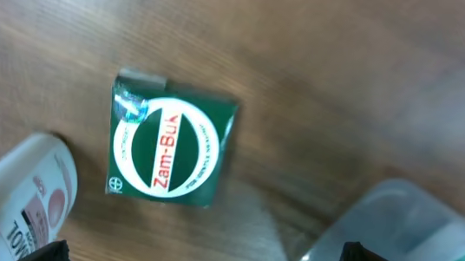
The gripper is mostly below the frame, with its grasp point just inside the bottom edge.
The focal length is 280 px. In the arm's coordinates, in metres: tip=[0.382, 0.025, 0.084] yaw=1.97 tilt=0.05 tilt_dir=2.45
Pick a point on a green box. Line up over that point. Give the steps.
Green box: at (169, 147)
Spot straight below the gripper: (199, 166)
Gap right in the picture ≈ -0.016 m
Gap up in the picture ≈ 0.011 m
Picture right, in the arm's axes = (cos(yaw), sin(yaw)) = (cos(1.97), sin(1.97)) = (-0.389, 0.921)
Picture up, in the arm's axes = (-sin(yaw), cos(yaw)) = (-0.921, -0.389)
Move = gap right · picture right + gap up · picture up = -0.016 · (-0.389, 0.921) + 0.011 · (-0.921, -0.389) = (-0.004, -0.019) m
New position = tip + move = (0.382, 0.025) + (-0.004, -0.019) = (0.378, 0.006) m
Length of the move = √((-0.004)² + (-0.019)²) = 0.019 m
Already lined up (within 0.02 m)? 0.019 < 0.02, so yes
